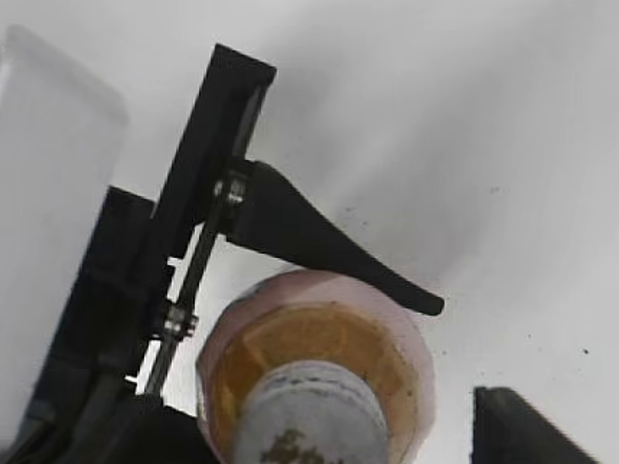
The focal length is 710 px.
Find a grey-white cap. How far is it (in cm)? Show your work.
Position in the image: (310, 441)
Edge pixels: (233, 449), (387, 449)
Size in pixels = 387 - 233 = 154 px
True size ≈ 2.9 cm
Distance from the camera = focal length × true size / size in pixels = 710 × 2.9 / 154 = 13.4 cm
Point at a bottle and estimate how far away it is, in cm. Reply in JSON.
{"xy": [316, 366], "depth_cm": 14.3}
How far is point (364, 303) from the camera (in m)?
0.184
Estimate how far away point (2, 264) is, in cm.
11.7
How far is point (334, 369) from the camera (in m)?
0.146
